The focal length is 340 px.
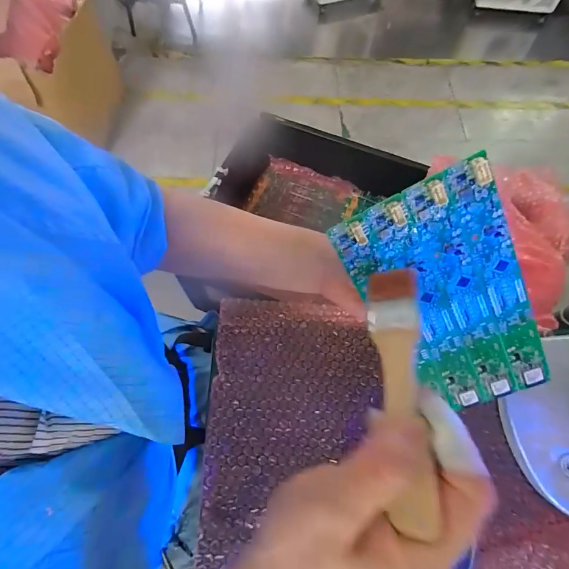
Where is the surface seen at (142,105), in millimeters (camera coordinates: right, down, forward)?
(-806, -1016, 1943)

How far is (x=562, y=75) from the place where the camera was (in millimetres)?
2046

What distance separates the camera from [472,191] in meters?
0.212

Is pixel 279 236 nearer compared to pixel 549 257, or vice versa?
pixel 279 236

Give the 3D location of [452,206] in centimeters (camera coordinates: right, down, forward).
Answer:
(10.7, -5.0, 21.7)

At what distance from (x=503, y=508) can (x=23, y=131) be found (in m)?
0.554

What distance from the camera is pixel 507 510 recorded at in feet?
1.242

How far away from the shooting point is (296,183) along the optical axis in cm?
81.4

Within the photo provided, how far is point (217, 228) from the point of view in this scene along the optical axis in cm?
34.1

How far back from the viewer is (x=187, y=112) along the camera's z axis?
1.971m

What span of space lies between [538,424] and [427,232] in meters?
0.319

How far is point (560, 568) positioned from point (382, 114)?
193.7 centimetres

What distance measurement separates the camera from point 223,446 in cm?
39.2

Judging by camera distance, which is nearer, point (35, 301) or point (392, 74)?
point (35, 301)

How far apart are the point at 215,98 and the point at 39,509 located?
221.3 cm

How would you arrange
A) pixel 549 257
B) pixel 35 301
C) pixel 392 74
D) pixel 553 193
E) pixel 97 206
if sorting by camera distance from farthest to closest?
1. pixel 392 74
2. pixel 553 193
3. pixel 549 257
4. pixel 97 206
5. pixel 35 301

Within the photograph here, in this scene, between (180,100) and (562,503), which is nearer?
(562,503)

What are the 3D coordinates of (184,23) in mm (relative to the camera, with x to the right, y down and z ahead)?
(-595, -1559, 2048)

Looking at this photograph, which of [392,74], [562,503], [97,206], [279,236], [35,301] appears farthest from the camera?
[392,74]

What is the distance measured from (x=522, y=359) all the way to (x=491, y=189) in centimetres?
14.9

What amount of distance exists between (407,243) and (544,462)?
13.13 inches

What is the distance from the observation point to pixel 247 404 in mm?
409

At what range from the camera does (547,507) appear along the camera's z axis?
0.381 m
